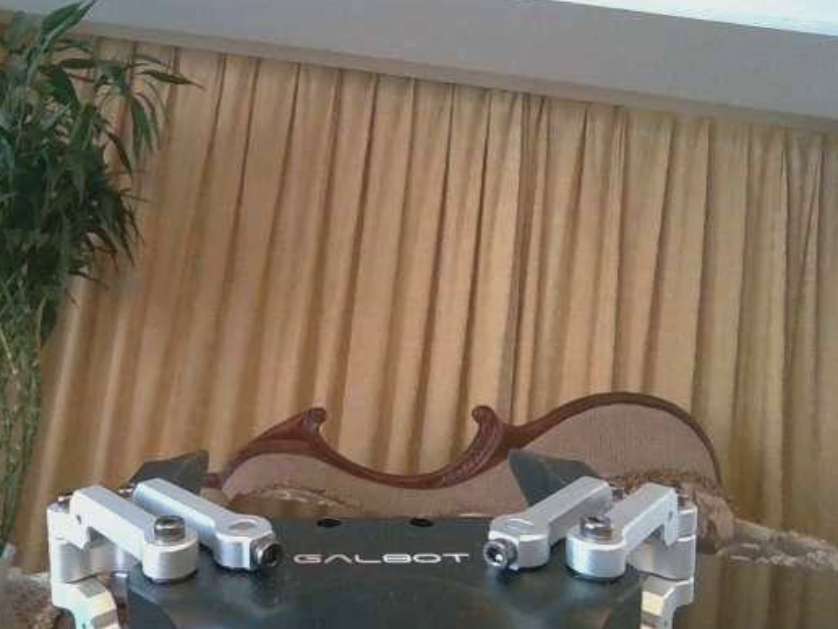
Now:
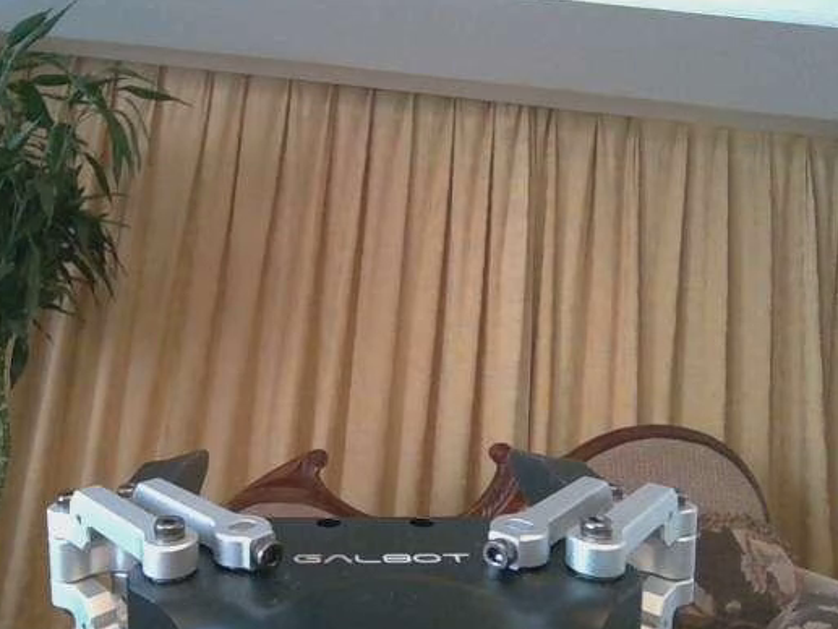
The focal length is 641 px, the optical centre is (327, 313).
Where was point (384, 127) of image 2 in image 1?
[386, 110]
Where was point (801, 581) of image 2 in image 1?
[738, 529]
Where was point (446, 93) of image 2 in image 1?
[446, 80]
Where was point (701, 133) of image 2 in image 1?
[684, 123]
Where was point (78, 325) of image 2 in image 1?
[100, 290]
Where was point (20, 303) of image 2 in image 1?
[51, 270]
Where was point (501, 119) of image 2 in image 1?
[496, 105]
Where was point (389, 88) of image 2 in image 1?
[392, 73]
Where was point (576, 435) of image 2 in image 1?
[554, 399]
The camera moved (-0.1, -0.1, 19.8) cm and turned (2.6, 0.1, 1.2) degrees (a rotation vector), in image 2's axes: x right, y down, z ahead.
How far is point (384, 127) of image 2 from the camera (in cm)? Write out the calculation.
Same point in image 1: (386, 110)
Lens distortion: small
Without the rotation = (386, 110) rotated by (-2.6, -0.1, -1.2) degrees = (380, 140)
Shift in y = 140 - 127 = 13 px
Pixels from centre = 140 - 313 = -173 px
Depth = (focal length * move down - pixels from centre * move ahead) / shift = (641 * (-0.1) - (-173) * 19.8) / 13 = (-64.1 - (-3425.4)) / 13 = 3361.3 / 13 = 258.6 cm
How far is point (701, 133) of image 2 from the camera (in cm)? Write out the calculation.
Same point in image 1: (684, 123)
Lens distortion: small
Without the rotation = (684, 123) rotated by (-2.6, -0.1, -1.2) degrees = (674, 147)
Shift in x = 674 - 701 = -27 px
Pixels from centre = 674 - 327 = 347 px
Depth = (focal length * move right - pixels from centre * move ahead) / shift = (641 * (-0.1) - 347 * 19.8) / (-27) = (-64.1 - 6870.6) / (-27) = -6934.7 / (-27) = 256.8 cm
